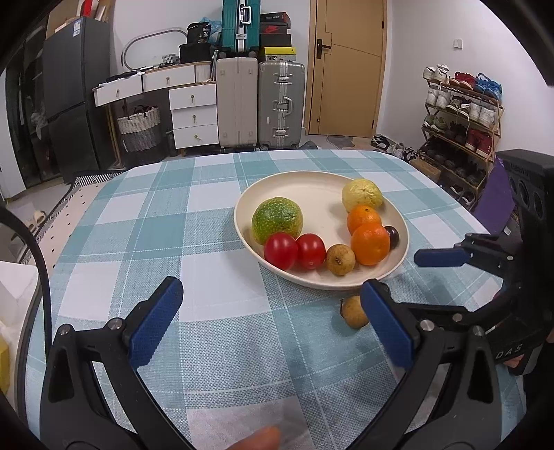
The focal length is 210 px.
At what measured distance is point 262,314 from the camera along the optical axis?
6.63 inches

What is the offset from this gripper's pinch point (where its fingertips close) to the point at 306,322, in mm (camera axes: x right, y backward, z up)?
(30, -32, -54)

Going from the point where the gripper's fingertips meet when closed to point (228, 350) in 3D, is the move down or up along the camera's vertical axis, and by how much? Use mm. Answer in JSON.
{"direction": "down", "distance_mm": 69}

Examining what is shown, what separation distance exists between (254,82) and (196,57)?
51.6 centimetres

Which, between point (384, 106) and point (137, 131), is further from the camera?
point (384, 106)

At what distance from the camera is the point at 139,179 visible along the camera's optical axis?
1.205 ft

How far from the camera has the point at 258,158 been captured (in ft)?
1.415

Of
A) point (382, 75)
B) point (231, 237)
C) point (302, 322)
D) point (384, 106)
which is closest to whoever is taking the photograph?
point (302, 322)

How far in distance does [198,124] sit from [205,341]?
5.260 ft

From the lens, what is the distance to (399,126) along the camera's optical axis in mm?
1910

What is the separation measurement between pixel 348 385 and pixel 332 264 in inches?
4.34

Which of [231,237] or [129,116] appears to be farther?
[129,116]

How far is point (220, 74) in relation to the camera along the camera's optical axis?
121.1cm

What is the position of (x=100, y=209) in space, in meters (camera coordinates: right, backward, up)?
(-0.297, -0.281, 0.013)

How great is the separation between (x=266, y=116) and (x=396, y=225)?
1.443 m

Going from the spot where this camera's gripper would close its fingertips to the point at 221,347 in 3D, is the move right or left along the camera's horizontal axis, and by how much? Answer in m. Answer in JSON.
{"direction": "left", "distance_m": 0.039}

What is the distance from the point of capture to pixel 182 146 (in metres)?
1.545

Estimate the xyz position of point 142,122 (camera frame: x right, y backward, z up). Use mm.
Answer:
(-1006, -1318, 736)

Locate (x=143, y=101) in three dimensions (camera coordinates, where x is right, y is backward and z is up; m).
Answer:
(-1.052, -1.337, 0.952)

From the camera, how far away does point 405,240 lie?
0.202 metres

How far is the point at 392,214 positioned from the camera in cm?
24.7

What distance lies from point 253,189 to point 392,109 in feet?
8.194

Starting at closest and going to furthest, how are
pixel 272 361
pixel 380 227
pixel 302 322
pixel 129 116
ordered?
pixel 272 361 < pixel 302 322 < pixel 380 227 < pixel 129 116

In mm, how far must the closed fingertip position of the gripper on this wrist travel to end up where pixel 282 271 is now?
42

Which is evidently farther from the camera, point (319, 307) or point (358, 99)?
point (358, 99)

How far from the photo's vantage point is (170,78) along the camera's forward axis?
112.4 cm

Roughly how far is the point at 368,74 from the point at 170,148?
2.181m
